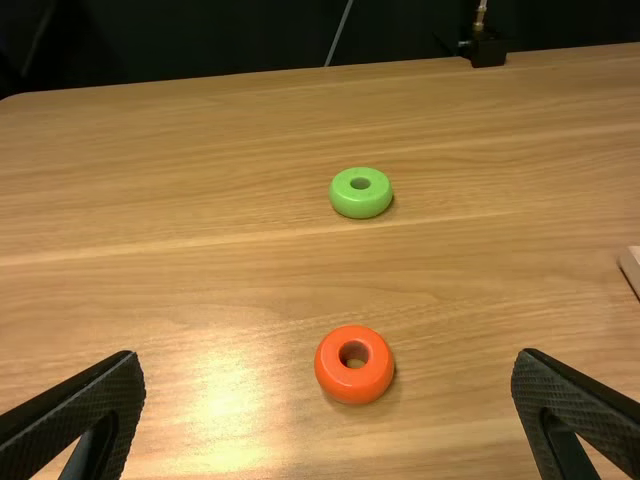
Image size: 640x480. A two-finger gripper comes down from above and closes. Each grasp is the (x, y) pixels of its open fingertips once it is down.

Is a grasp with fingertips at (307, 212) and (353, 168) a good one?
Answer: No

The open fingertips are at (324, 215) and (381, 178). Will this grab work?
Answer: Yes

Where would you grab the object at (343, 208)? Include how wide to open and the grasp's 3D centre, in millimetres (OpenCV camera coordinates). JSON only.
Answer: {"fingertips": [[317, 198], [404, 199]], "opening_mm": 73, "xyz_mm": [31, -33, 331]}

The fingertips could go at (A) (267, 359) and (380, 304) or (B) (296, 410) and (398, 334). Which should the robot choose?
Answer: B

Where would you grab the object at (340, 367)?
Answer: [[296, 369], [411, 373]]

